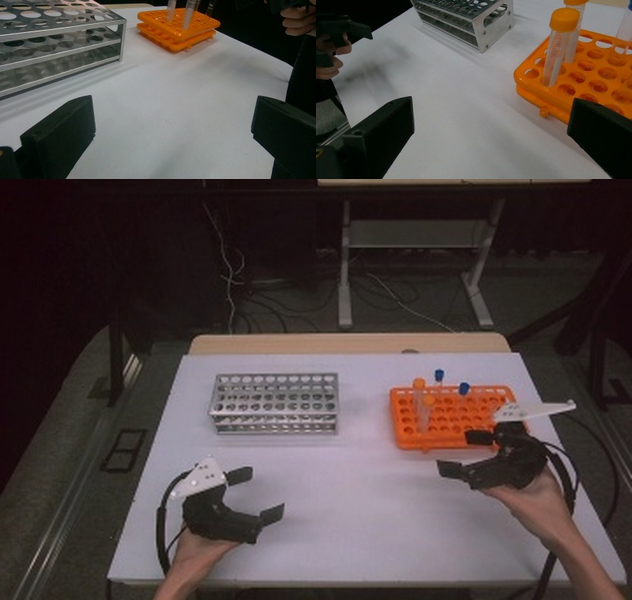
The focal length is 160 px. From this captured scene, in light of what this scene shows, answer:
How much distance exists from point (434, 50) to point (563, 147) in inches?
12.01

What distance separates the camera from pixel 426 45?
38.3cm

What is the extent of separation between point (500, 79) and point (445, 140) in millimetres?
132

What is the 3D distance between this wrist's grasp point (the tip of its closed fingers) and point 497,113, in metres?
0.132

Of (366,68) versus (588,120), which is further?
(366,68)

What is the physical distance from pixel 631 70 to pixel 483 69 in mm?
197

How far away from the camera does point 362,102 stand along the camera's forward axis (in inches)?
12.80

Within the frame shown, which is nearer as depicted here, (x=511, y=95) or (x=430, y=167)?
(x=430, y=167)

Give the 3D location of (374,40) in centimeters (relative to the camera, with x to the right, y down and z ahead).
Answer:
(-28.6, -14.3, 46.3)

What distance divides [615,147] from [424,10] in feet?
1.394

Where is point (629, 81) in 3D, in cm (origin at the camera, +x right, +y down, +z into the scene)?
(16.3, -0.9, 16.9)

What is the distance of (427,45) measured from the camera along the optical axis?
1.256 ft

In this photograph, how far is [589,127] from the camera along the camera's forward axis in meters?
0.077

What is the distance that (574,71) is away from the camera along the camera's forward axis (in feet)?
0.630

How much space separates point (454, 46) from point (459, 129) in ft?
0.636

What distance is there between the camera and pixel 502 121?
0.230 meters

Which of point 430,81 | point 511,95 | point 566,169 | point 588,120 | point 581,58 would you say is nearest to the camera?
point 588,120

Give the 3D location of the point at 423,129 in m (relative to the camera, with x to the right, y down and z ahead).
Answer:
(-0.078, 0.062, 0.254)

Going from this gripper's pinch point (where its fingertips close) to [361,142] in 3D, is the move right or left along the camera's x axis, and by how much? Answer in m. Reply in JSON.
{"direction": "left", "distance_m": 0.048}

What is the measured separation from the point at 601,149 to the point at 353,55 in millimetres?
551

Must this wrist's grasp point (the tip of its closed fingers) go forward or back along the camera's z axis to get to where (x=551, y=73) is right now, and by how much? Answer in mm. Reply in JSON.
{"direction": "forward", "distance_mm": 61}

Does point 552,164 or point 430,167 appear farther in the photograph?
point 430,167

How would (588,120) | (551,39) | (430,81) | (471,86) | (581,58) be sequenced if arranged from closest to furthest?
(588,120) < (551,39) < (581,58) < (471,86) < (430,81)

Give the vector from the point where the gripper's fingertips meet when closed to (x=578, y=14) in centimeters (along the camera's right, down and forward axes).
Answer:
(7.5, -6.8, 1.6)

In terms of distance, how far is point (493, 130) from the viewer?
0.225 meters

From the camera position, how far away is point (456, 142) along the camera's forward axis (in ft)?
0.752

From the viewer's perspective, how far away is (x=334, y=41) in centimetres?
29.9
